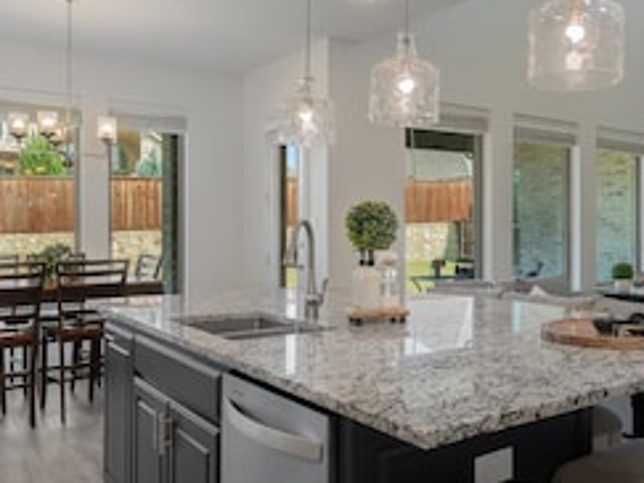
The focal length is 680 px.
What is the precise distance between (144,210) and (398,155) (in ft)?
8.26

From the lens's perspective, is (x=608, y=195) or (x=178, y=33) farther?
(x=608, y=195)

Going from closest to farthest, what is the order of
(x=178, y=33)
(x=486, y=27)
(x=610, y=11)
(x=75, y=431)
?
(x=610, y=11)
(x=75, y=431)
(x=178, y=33)
(x=486, y=27)

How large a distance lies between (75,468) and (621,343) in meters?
2.97

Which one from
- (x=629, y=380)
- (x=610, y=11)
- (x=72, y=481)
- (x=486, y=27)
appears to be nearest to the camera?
(x=629, y=380)

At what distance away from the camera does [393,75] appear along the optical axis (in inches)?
122

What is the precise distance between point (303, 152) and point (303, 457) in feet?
14.4

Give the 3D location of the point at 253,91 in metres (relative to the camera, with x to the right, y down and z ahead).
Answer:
(-0.61, -1.48, 6.78)

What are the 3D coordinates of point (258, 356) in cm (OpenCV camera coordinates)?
(-14, 29, 183)

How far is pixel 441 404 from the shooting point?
1307 mm

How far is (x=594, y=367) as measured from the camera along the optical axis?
1557 millimetres

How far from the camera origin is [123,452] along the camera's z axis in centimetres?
293

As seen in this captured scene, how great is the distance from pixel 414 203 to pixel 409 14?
2.15 m

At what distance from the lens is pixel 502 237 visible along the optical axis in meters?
6.78

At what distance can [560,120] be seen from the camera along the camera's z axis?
717 centimetres

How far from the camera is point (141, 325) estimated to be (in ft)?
8.54

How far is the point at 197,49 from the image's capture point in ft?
19.7

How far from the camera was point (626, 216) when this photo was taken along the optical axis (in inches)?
313

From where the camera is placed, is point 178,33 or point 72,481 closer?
point 72,481

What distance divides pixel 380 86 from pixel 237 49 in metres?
3.04

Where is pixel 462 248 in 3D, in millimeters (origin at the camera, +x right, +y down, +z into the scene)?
(1487, 57, 6797)

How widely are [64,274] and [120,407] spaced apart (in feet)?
6.92
